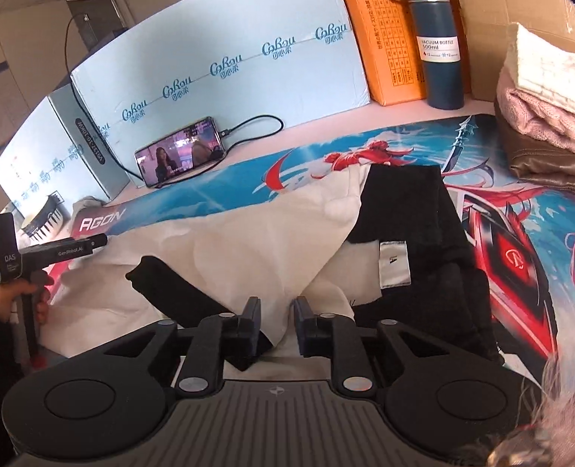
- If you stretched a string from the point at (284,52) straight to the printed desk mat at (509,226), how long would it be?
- 38.9 cm
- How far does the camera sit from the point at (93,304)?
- 25.6 cm
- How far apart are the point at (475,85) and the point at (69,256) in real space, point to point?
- 64.9 cm
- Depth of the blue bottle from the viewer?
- 29.8 cm
